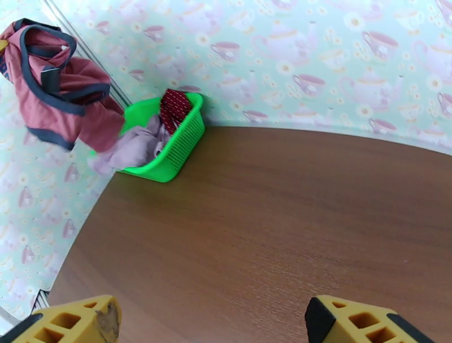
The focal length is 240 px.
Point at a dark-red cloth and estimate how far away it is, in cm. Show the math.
Location: (174, 102)
Endpoints: (162, 122), (184, 92)
Span in the image = √((184 − 162)² + (122 − 92)²) = 37 px
Physical span ≈ 9.6 cm
Distance from the camera = focal length × physical span ÷ span in the image = 240 × 9.6 ÷ 37 = 62.3 cm
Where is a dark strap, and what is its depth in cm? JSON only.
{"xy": [55, 100], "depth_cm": 28.9}
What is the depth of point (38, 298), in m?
0.541
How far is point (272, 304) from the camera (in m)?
0.319
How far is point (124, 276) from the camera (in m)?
0.461
